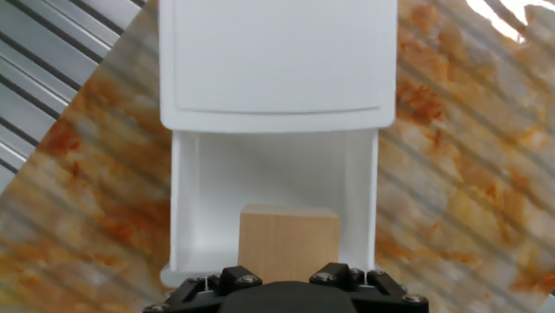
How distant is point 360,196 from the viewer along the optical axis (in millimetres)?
354

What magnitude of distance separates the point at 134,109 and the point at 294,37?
10.43 inches

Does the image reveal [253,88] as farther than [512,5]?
No

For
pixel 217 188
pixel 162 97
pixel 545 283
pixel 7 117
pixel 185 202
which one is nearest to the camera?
pixel 162 97

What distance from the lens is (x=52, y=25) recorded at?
1.620 feet

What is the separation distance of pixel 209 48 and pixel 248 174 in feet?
0.465

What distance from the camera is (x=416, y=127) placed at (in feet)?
1.692

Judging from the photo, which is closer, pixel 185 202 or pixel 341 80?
pixel 341 80

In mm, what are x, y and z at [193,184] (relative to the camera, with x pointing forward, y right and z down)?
(393, -77, 26)

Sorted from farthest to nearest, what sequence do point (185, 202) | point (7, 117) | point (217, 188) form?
point (7, 117) > point (217, 188) > point (185, 202)

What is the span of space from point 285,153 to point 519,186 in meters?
0.316

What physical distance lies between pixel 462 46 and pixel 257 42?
32.2 centimetres

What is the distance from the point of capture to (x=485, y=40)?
1.693ft

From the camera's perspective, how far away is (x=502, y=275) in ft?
1.726

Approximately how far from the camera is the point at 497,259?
20.67 inches

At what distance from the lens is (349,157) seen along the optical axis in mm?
396

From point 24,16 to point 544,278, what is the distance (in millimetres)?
694

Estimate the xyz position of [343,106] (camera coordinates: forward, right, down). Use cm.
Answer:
(31.0, 4.8, -3.6)

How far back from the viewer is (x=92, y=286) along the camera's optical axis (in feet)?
1.659

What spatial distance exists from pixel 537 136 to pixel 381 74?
327mm

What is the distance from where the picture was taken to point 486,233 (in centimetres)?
52.4

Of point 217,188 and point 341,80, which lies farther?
point 217,188

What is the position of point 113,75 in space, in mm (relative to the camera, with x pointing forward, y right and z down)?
(498, -188, -93)
